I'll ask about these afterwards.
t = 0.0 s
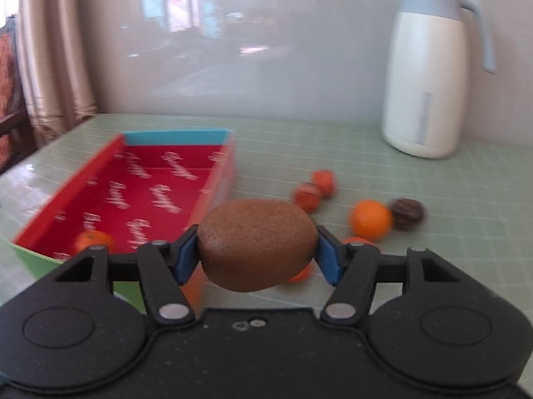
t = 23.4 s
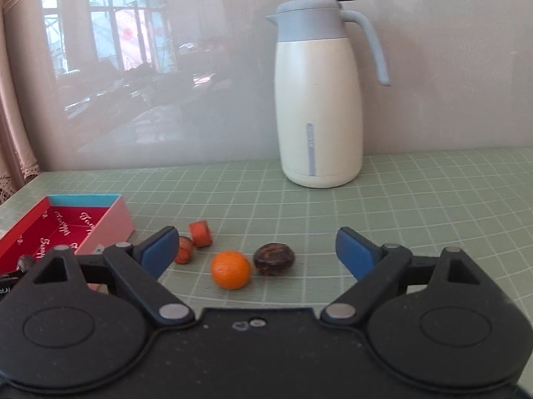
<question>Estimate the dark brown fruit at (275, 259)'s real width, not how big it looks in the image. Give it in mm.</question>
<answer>Roughly 41 mm</answer>
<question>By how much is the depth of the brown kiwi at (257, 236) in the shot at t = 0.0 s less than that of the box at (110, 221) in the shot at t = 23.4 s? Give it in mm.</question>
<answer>207 mm</answer>
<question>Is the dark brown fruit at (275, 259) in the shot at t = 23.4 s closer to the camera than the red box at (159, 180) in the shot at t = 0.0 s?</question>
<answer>Yes</answer>
